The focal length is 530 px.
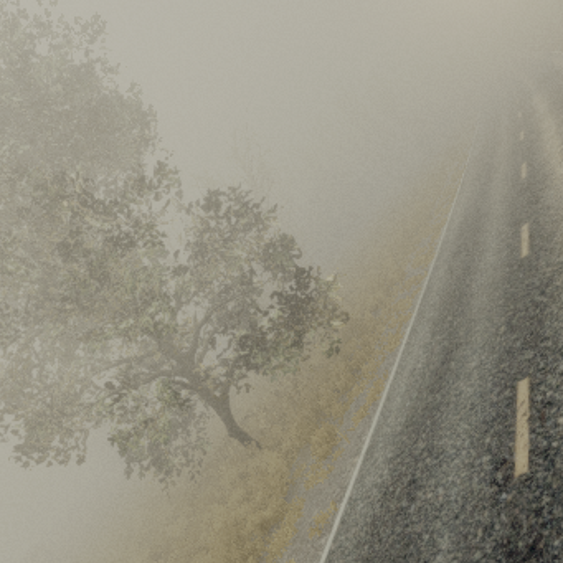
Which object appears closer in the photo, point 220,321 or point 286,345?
point 286,345

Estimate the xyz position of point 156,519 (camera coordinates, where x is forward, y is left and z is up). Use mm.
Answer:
(20125, 4487, -8583)

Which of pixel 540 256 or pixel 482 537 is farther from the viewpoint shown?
pixel 540 256

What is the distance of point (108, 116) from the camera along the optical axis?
13941mm

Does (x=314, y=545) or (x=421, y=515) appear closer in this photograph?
(x=421, y=515)

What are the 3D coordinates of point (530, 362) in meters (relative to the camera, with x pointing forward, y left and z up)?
(6.97, -3.36, -1.07)

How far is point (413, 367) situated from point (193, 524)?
841 cm

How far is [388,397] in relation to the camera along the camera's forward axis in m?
10.6

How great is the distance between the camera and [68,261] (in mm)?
11970

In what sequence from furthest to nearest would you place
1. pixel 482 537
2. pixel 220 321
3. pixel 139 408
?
pixel 220 321 → pixel 139 408 → pixel 482 537

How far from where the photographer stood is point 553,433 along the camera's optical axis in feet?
18.2

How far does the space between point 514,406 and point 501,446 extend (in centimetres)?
62

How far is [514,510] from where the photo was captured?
5178mm

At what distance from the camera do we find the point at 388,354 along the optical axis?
1344 cm

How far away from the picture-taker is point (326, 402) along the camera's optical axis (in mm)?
13768

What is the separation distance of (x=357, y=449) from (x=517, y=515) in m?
5.37

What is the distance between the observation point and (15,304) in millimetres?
18078

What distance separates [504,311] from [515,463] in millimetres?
3777

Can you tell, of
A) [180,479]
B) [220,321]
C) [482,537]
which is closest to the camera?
[482,537]

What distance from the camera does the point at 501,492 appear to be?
218 inches
